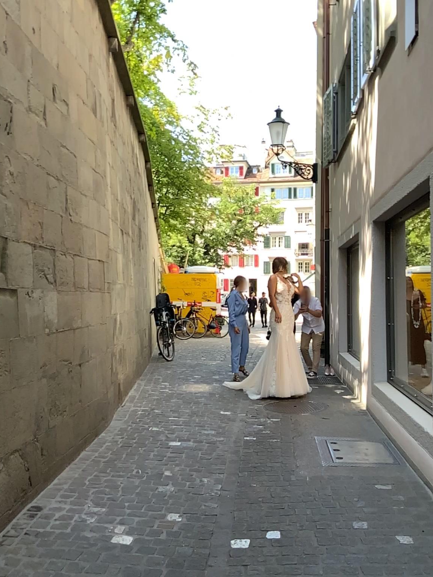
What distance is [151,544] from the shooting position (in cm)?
323

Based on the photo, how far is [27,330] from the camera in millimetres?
3871

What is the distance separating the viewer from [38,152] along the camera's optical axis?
4.21 meters

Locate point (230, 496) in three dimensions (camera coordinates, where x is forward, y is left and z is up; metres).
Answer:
(3.93, -0.09, -1.34)

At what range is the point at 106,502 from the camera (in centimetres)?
379

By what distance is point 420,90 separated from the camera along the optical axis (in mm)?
4060

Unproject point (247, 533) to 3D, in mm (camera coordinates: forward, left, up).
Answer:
(3358, -173, -1348)

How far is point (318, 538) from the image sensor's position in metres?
3.23

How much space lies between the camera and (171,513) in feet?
12.0

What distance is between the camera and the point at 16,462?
3.61 meters

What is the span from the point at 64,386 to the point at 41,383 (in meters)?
0.51

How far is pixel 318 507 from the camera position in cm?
366

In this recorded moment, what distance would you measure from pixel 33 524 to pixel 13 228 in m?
1.72

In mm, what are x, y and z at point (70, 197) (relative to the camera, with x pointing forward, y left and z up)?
(4917, 1198, 744)
